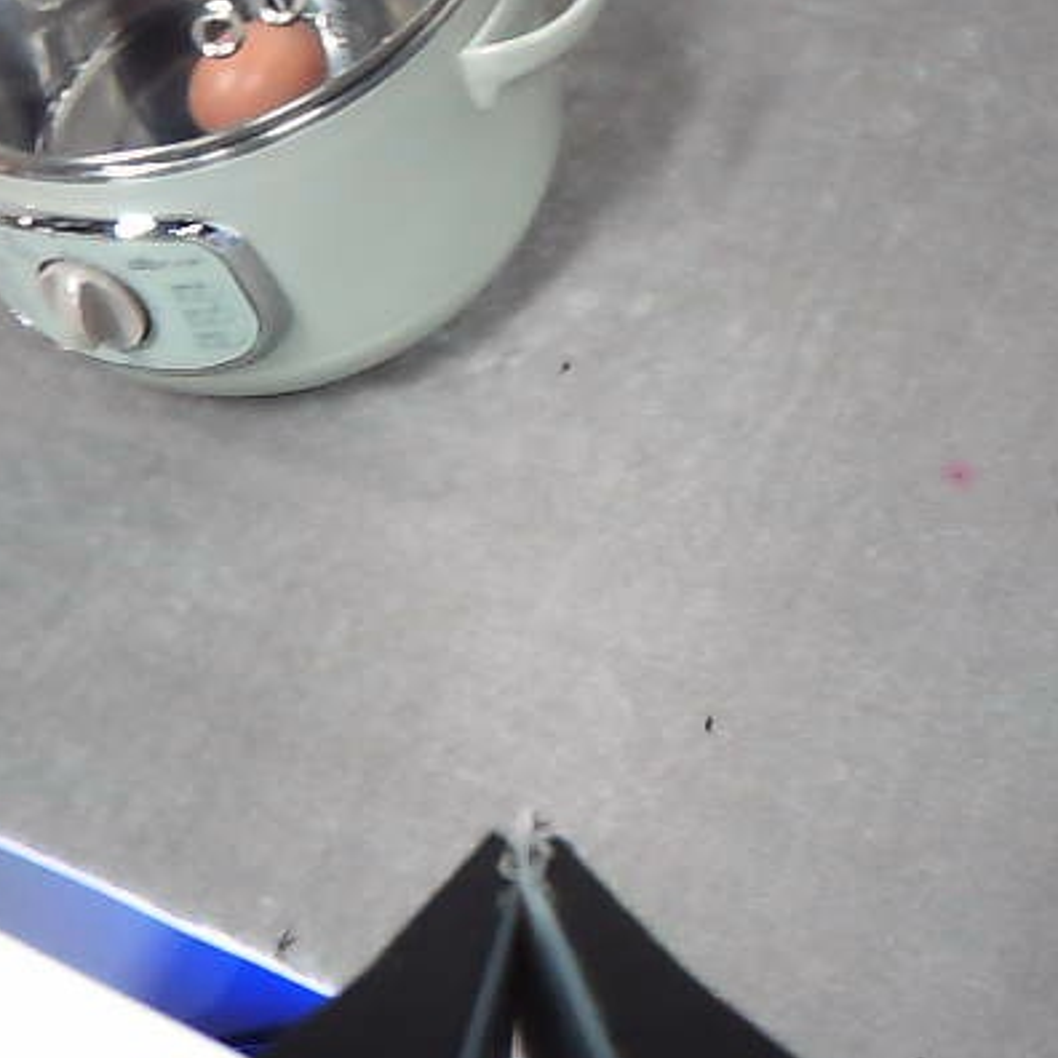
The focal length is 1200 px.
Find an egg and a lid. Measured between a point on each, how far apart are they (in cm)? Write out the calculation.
Egg: at (279, 62), depth ~ 47.0 cm
Lid: at (17, 81), depth ~ 46.8 cm
Gap in the image plane ~ 10.1 cm
Depth gap = 47.0 - 46.8 = 0.2 cm
Straight-line distance = sqrt(gap in the image plane**2 + depth gap**2) = sqrt(10.1**2 + 0.2**2) = 10.1 cm
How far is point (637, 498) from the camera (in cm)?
45.5
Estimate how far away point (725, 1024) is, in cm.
9.0
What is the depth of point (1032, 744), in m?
0.394
